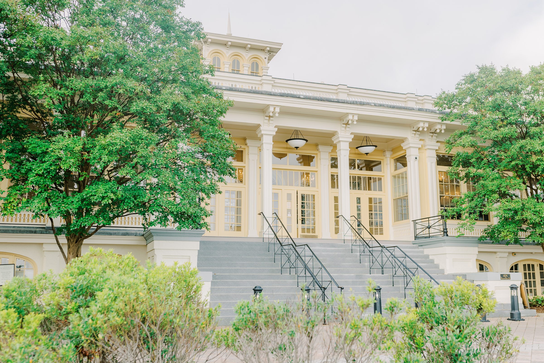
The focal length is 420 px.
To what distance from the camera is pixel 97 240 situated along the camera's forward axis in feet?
42.5

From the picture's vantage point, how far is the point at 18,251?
12477mm

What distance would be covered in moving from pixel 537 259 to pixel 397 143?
287 inches

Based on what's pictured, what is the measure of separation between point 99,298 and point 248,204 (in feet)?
44.2

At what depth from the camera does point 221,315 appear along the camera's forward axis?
9.64 meters

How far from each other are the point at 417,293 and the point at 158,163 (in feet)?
20.8

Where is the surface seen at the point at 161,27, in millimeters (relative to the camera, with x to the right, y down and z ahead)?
(-2637, -3665, 10141)

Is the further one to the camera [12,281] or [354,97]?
[354,97]

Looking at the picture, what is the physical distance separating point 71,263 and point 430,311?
3886 millimetres

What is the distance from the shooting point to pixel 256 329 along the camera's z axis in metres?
4.35

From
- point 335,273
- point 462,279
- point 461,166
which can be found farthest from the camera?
point 461,166

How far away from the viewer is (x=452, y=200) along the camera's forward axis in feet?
51.3

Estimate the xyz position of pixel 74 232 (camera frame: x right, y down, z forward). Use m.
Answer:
(-4.67, 1.22, 10.08)

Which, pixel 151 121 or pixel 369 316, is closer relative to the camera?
pixel 369 316

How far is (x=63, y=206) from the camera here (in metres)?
8.95

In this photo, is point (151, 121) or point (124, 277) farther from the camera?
point (151, 121)

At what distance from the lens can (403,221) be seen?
1784 centimetres

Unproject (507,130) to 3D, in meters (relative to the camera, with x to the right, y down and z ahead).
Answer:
(7.44, -1.62, 13.42)

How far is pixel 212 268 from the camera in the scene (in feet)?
38.2

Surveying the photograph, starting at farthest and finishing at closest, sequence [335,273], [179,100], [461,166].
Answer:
[461,166] → [335,273] → [179,100]

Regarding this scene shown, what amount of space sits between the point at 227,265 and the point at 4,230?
6.46 m

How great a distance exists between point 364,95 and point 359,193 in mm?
4307

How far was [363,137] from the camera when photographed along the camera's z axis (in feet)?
60.2
